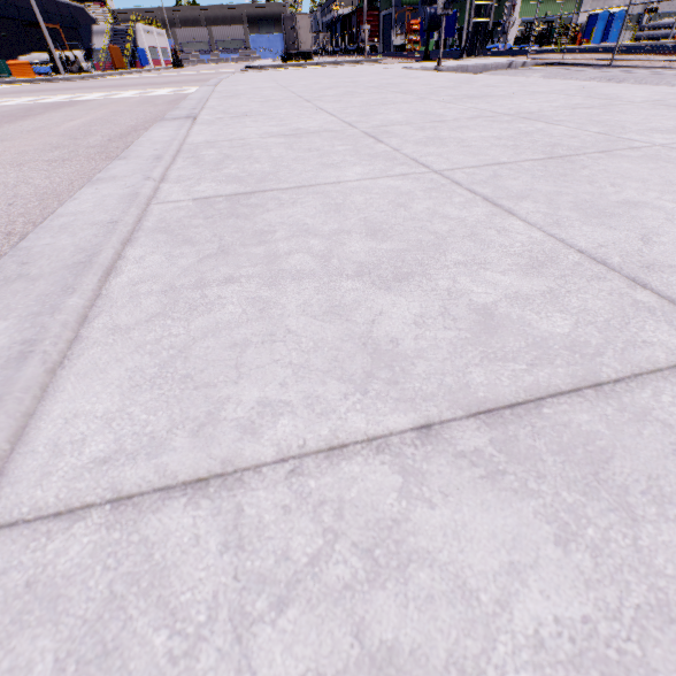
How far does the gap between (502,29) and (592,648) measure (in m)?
39.3

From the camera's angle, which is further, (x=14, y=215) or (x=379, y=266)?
(x=14, y=215)

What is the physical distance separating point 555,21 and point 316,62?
1223 inches

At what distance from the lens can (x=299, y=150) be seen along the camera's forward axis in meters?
2.26

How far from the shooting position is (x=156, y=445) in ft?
1.83

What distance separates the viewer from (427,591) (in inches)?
15.0

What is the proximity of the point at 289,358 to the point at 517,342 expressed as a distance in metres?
0.44

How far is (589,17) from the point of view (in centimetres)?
3928

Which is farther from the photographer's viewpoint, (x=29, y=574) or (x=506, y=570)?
(x=29, y=574)

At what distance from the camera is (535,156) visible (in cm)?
183

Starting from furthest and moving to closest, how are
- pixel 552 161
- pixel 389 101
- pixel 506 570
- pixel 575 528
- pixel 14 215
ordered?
1. pixel 389 101
2. pixel 14 215
3. pixel 552 161
4. pixel 575 528
5. pixel 506 570

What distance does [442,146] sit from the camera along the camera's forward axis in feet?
6.99

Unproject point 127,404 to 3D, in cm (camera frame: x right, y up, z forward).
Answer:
(-36, -11, 63)

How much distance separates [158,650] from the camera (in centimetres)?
36

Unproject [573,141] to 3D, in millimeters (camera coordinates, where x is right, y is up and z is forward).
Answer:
(1323, 1099, 2050)

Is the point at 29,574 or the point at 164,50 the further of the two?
the point at 164,50

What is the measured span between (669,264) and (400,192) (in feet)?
3.00

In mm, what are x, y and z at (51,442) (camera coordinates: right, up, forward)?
(-442, -161, 578)

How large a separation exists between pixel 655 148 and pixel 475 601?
7.88ft

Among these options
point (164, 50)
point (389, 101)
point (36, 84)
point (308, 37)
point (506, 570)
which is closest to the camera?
point (506, 570)

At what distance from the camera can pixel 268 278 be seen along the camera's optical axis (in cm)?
96

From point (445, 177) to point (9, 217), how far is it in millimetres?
2633

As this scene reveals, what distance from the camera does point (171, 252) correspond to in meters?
1.13
